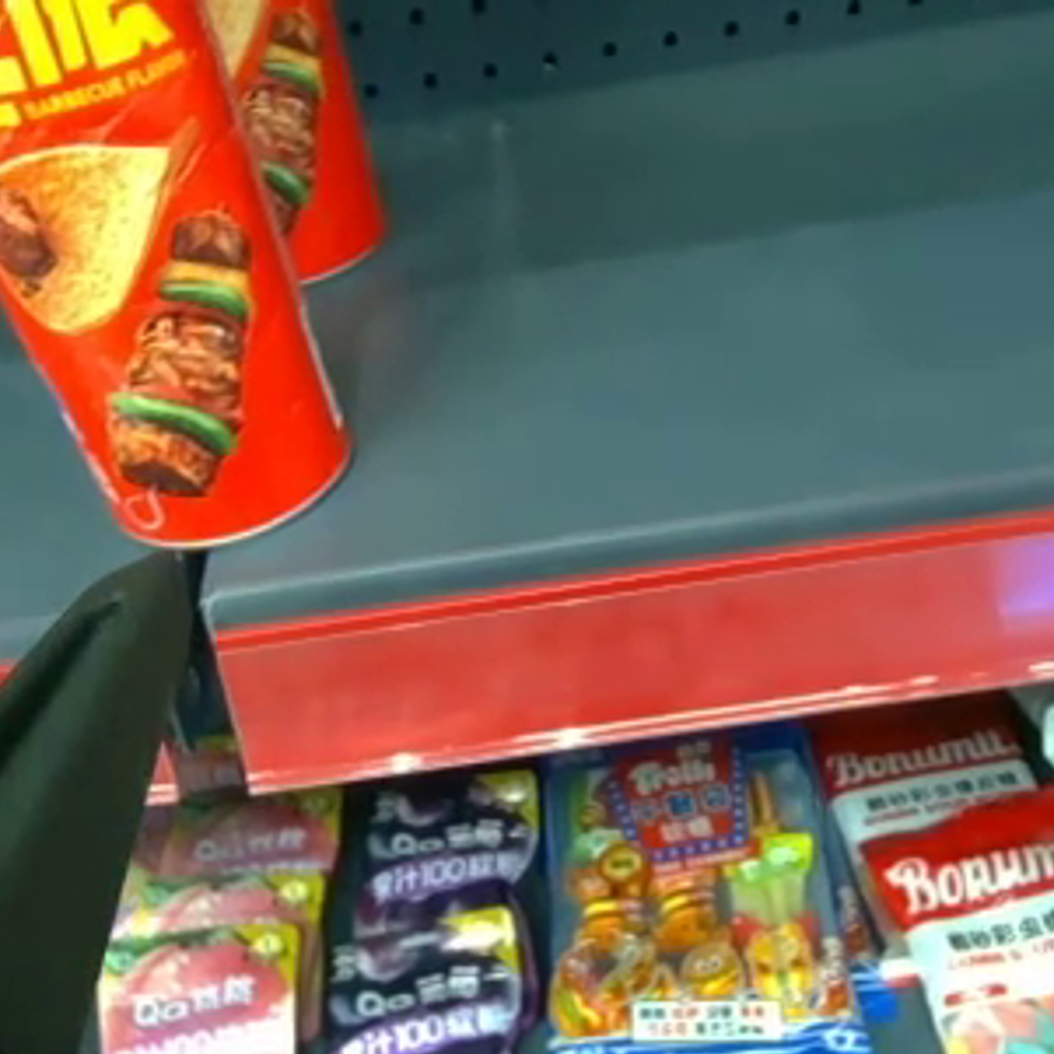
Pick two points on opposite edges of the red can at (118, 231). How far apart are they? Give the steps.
Physical span ~ 5.8 cm
Endpoints: (2, 292), (253, 161)
Span in pixels = sqrt((253 - 2)**2 + (292 - 161)**2) = 283 px
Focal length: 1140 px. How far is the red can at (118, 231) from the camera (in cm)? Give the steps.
Depth = focal length * physical span / span in pixels = 1140 * 5.8 / 283 = 23.4 cm
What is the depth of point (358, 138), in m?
0.361
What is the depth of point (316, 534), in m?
0.268
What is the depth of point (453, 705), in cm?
25.5
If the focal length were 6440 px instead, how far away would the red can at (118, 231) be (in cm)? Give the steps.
Depth = focal length * physical span / span in pixels = 6440 * 5.8 / 283 = 132.0 cm
